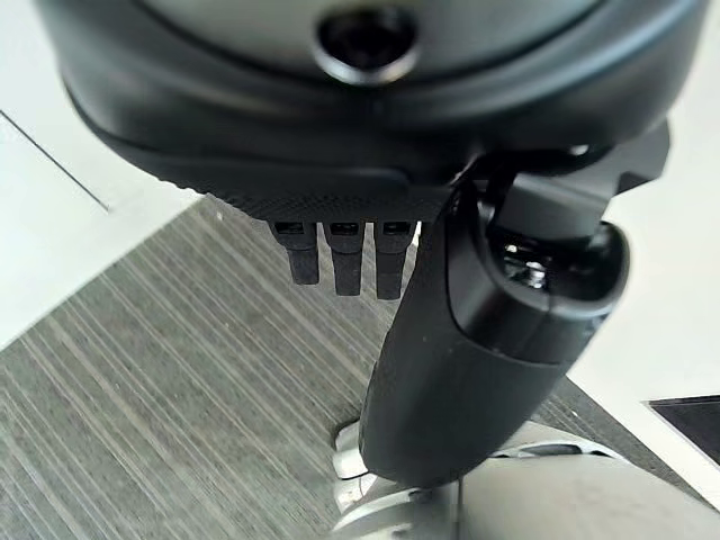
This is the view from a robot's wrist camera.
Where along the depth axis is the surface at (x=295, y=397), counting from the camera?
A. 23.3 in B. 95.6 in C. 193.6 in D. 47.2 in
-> A
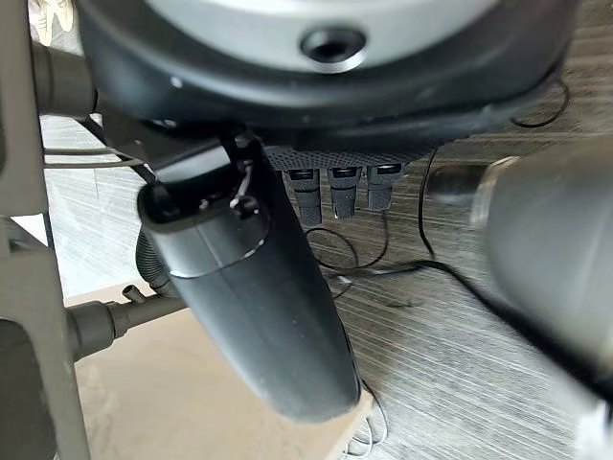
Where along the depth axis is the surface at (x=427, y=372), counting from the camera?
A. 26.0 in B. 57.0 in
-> A
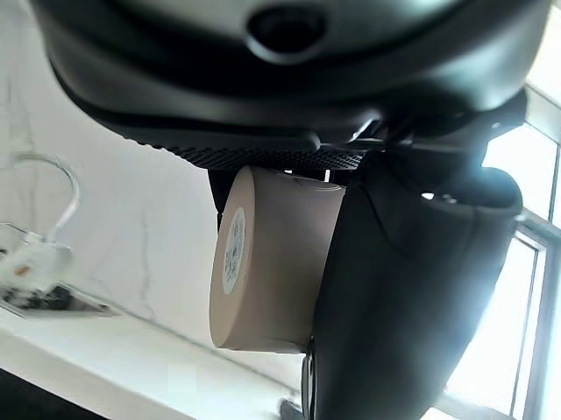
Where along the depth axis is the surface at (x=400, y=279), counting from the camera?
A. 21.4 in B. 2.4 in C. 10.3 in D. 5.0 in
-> B
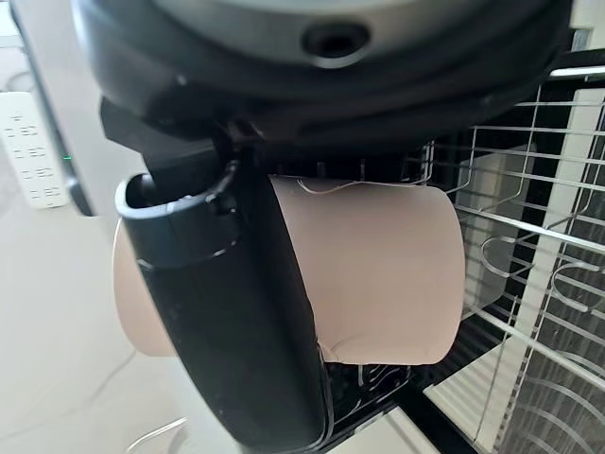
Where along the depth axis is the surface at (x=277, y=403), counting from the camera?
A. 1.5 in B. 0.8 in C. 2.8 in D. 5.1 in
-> C
